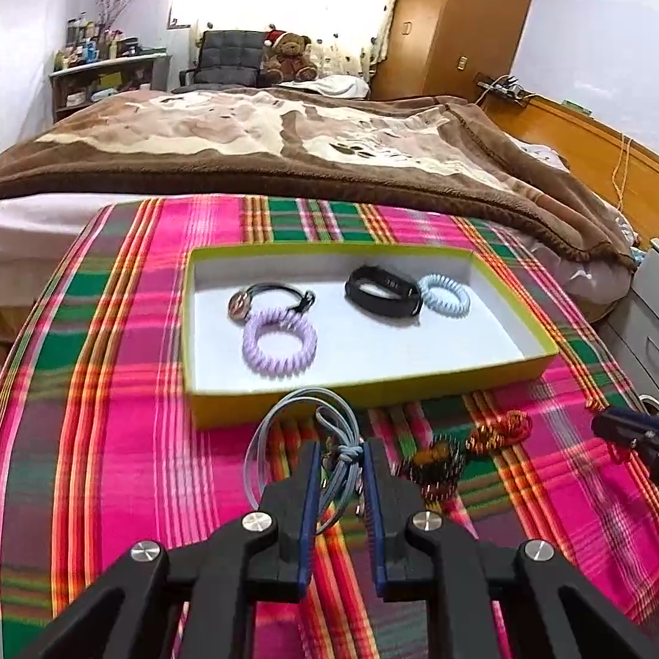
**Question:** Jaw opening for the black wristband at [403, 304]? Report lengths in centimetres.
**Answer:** That'd be about 6.9 cm.

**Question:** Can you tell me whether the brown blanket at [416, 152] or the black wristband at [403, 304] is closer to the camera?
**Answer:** That's the black wristband.

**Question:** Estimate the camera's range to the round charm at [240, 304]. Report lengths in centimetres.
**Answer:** Around 26.0 cm.

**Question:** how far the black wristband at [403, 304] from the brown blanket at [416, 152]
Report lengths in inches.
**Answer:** They're about 39.5 in apart.

